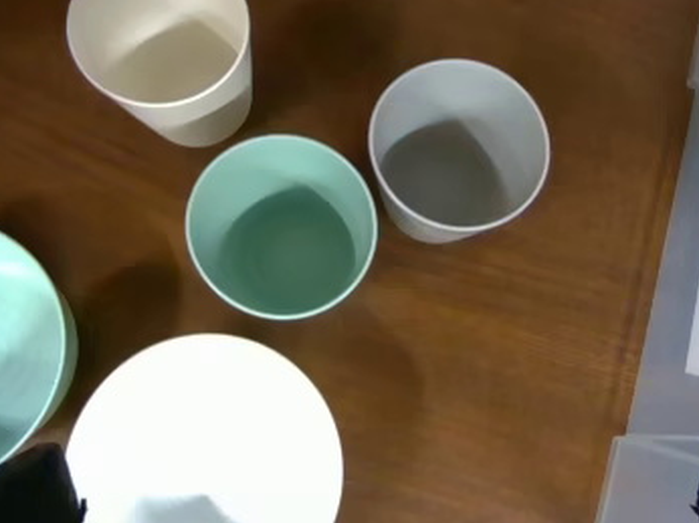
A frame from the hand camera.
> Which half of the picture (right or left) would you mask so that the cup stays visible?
Left.
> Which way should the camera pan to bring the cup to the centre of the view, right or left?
Right.
